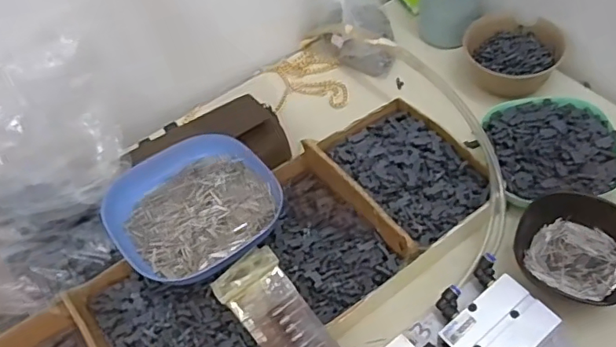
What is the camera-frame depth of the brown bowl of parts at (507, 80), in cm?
64.4
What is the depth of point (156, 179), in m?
0.482
